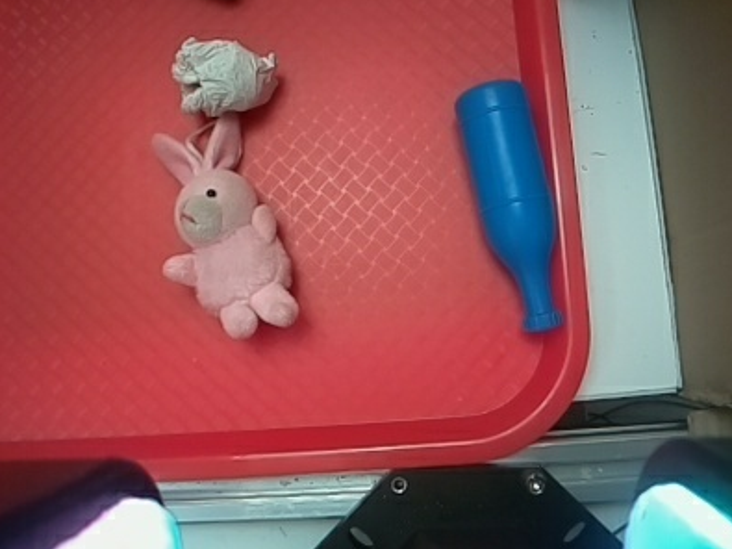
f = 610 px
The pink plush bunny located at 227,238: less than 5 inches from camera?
No.
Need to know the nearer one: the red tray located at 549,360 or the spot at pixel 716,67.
The spot at pixel 716,67 is nearer.
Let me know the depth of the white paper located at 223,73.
Approximately 10.3 inches.
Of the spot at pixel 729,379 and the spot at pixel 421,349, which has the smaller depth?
The spot at pixel 729,379 is nearer.
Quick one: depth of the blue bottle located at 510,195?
Close to 10.1 inches.
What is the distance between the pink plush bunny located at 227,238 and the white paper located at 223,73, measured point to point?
The distance is about 2.8 inches.
